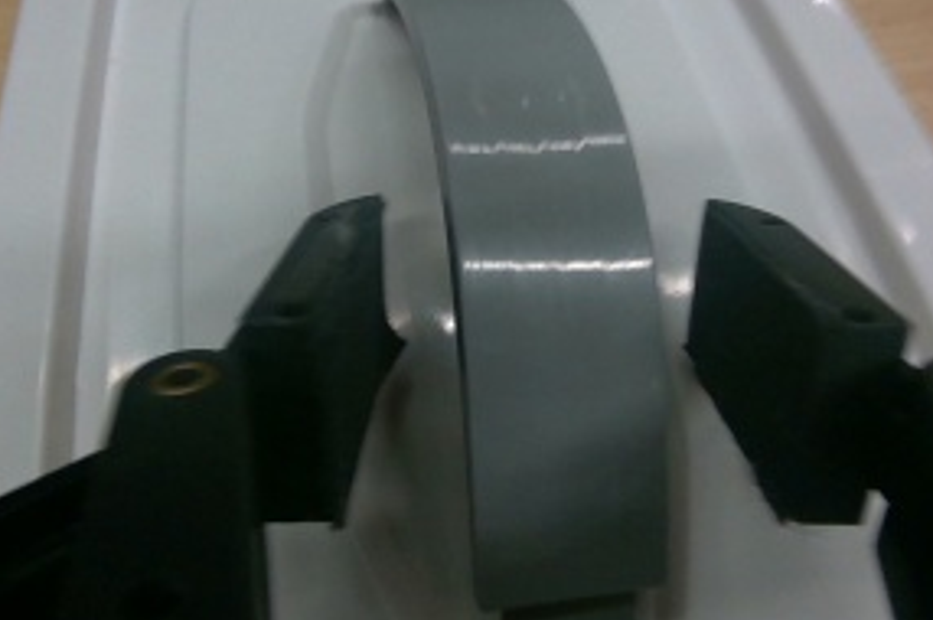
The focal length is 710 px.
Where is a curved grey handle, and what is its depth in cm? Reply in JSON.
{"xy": [543, 282], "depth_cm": 7.2}
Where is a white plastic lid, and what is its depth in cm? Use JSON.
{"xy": [96, 119], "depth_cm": 14.7}
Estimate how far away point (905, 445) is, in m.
0.068
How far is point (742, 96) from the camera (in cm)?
14.8
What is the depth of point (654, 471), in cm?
7.4
